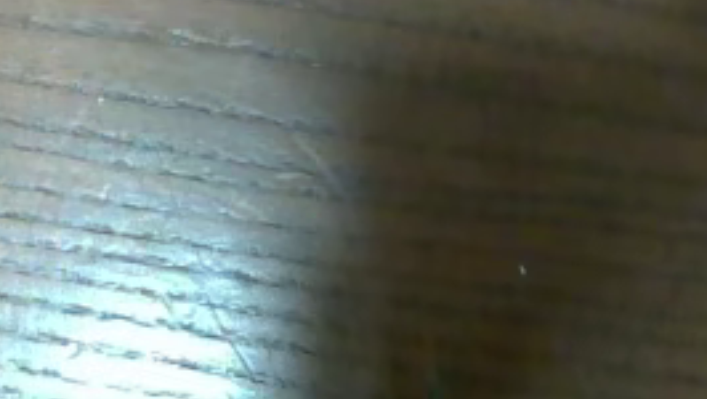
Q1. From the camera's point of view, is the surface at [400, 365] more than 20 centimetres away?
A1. No

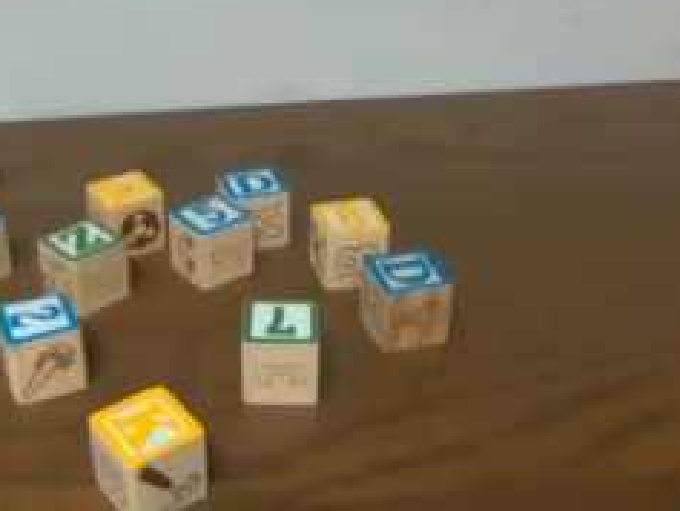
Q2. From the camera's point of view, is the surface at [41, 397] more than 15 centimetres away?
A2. Yes

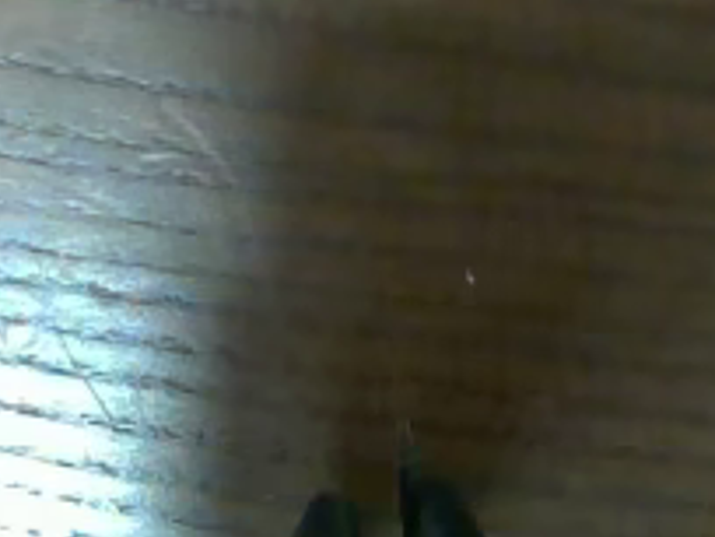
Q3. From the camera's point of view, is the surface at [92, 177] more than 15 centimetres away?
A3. No

